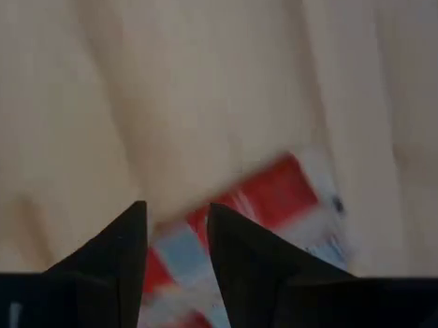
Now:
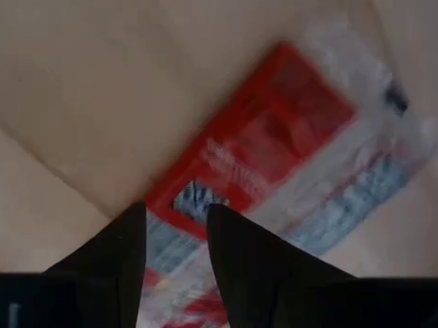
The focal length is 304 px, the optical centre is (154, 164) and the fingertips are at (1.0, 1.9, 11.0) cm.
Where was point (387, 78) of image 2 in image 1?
[333, 191]
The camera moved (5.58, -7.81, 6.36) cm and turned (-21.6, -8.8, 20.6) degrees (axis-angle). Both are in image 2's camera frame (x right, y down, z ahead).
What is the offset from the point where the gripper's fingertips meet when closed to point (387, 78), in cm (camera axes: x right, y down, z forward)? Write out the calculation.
Same point in image 1: (333, 191)
Lens distortion: small
Without the rotation = (333, 191) rotated by (21.6, 8.8, -20.6) degrees = (397, -18)
Parallax in y = -18 - 78 = -96 px
Pixels from centre = -18 - 164 = -182 px
Depth = (focal length × move down - pixels from centre × move ahead) / parallax = (304 × (-7.81) - (-182) × 6.36) / (-96) = (-2374.24 - (-1157.52)) / (-96) = -1216.72 / (-96) = 12.7 cm
Right of the camera = (x - centre x) × depth / focal length = (387 - 154) × 12.7 / 304 = 9.7 cm
Down from the camera = (y - centre y) × depth / focal length = (78 - 164) × 12.7 / 304 = -3.6 cm
Offset = (right, down, depth) - fingertips = (9.7, -3.6, 12.7) - (1.0, 1.9, 11.0) = (8.7, -5.5, 1.7) cm
Is that point where the fingertips would close? no
